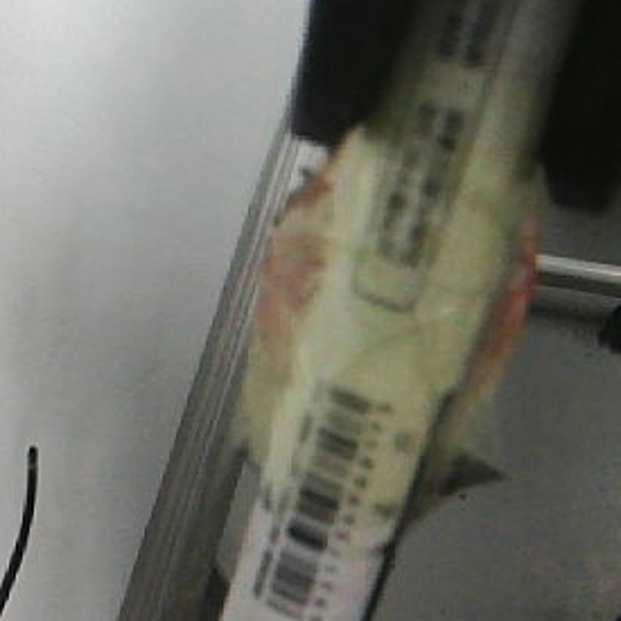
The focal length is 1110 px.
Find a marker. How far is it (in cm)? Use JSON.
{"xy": [400, 256], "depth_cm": 9.5}
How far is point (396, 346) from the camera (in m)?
0.098
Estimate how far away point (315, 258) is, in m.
0.101
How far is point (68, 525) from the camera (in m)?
0.250
